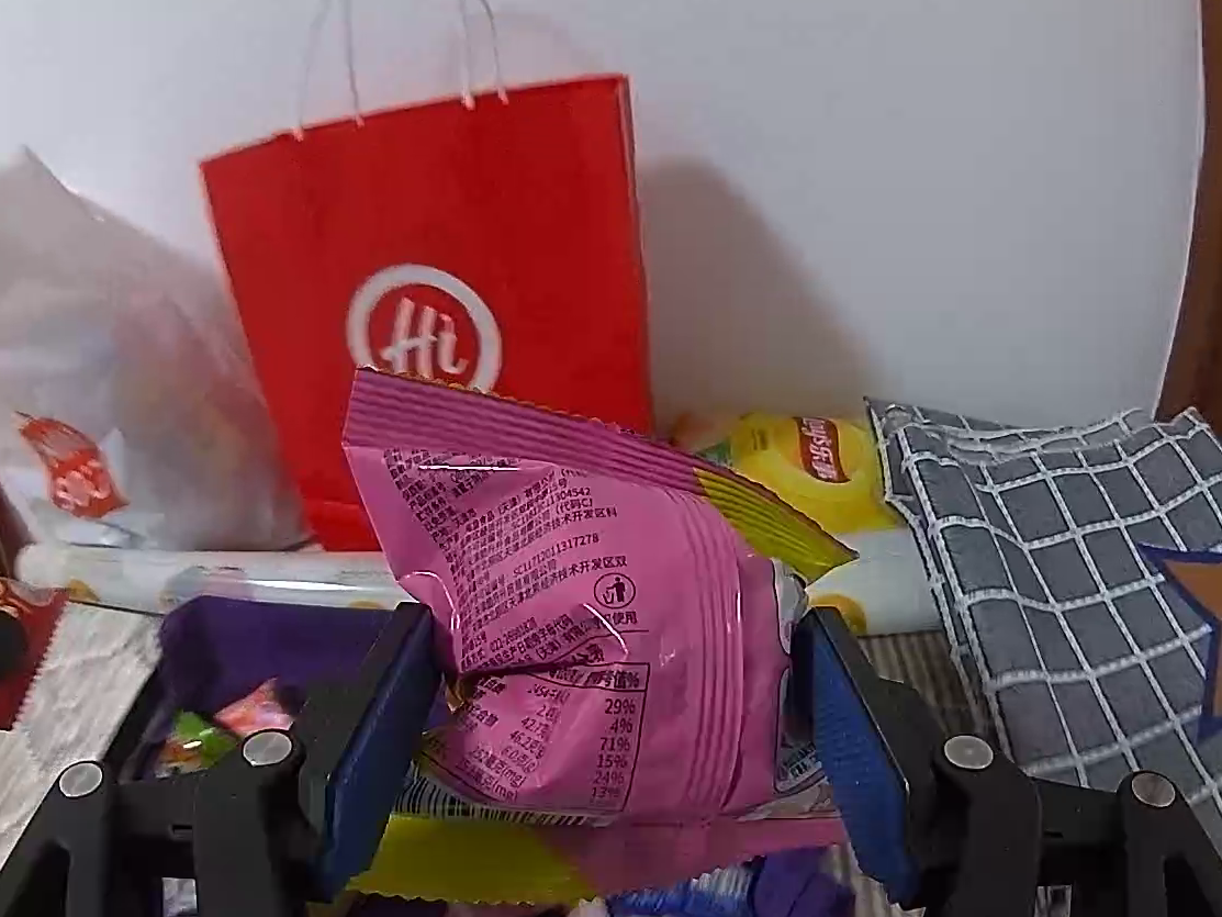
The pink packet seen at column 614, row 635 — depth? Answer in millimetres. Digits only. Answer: 100
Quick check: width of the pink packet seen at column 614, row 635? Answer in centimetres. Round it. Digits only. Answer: 6
